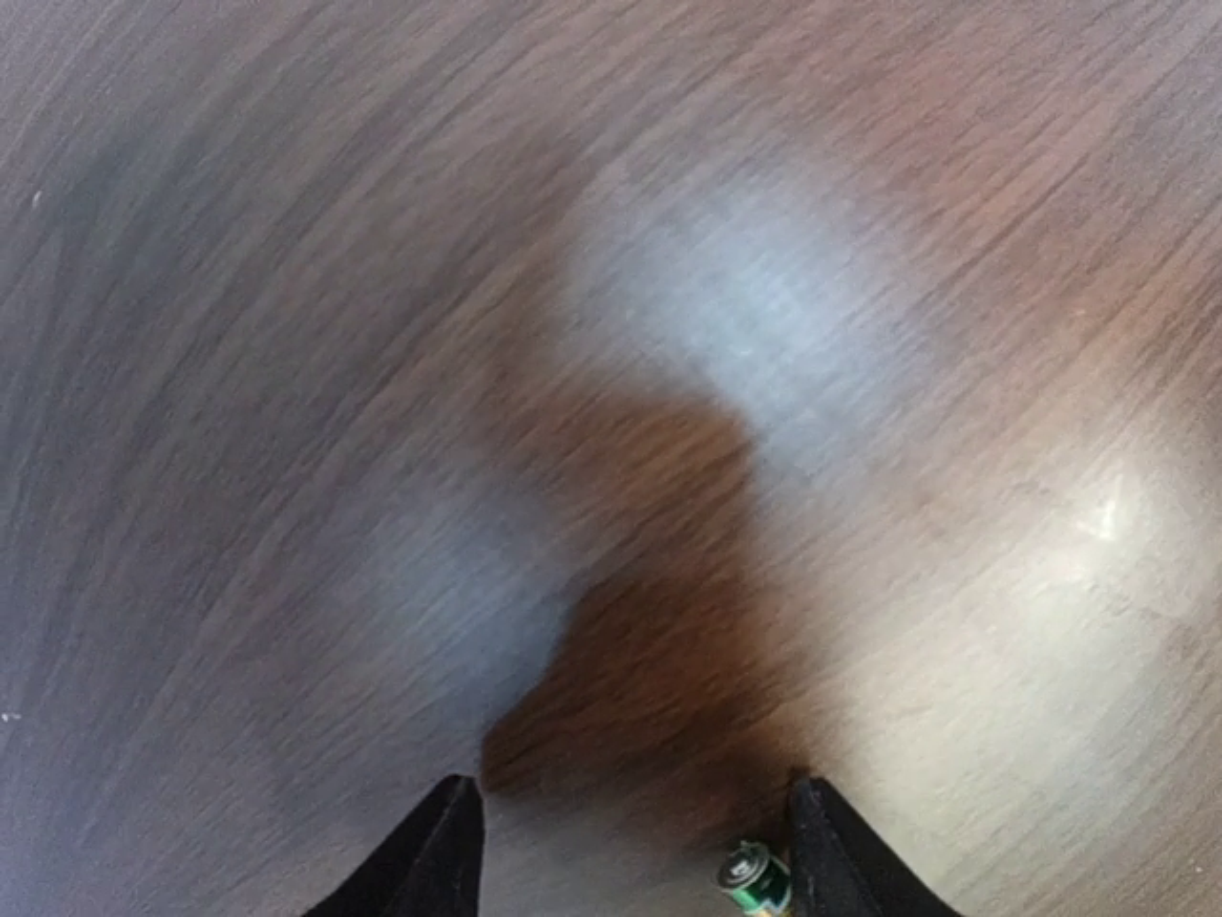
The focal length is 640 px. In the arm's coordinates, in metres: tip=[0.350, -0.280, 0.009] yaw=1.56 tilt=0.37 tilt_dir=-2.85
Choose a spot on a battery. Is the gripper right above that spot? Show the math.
Battery: pixel (753, 877)
Spot straight below the gripper: (636, 798)
Offset right in the picture ≈ 0.020 m
Offset up in the picture ≈ -0.014 m
Picture right, in the arm's axes = (cos(yaw), sin(yaw)) = (cos(1.56), sin(1.56)) = (0.011, 1.000)
Picture up, in the arm's axes = (-sin(yaw), cos(yaw)) = (-1.000, 0.011)
Move = offset right × picture right + offset up × picture up = 0.020 × (0.011, 1.000) + (-0.014) × (-1.000, 0.011) = (0.014, 0.020) m
Target = tip + move = (0.350, -0.280) + (0.014, 0.020) = (0.364, -0.260) m
Length of the move = √(0.014² + 0.020²) = 0.024 m
Lined up (within 0.02 m)? 0.024 ≥ 0.02, so no
